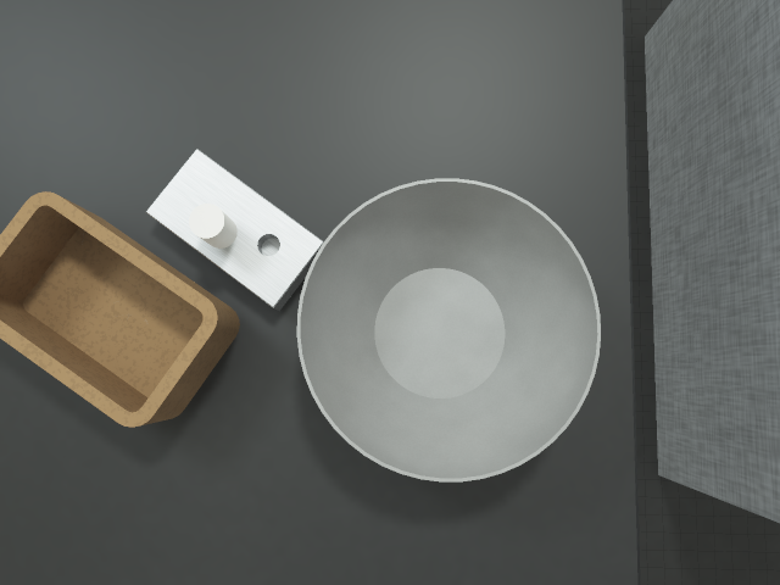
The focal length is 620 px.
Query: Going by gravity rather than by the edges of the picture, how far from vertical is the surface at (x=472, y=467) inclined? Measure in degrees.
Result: 18
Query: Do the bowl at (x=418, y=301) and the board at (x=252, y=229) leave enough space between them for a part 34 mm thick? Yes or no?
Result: no
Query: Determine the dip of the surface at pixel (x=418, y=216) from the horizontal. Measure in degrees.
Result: 59
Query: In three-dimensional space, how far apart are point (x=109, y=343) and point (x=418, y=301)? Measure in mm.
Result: 154
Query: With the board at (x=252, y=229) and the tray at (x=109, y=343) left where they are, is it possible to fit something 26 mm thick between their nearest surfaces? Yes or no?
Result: no
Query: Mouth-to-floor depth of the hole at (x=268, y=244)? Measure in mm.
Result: 10
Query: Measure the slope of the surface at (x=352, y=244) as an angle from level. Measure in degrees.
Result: 62
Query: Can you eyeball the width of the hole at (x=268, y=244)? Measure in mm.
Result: 11
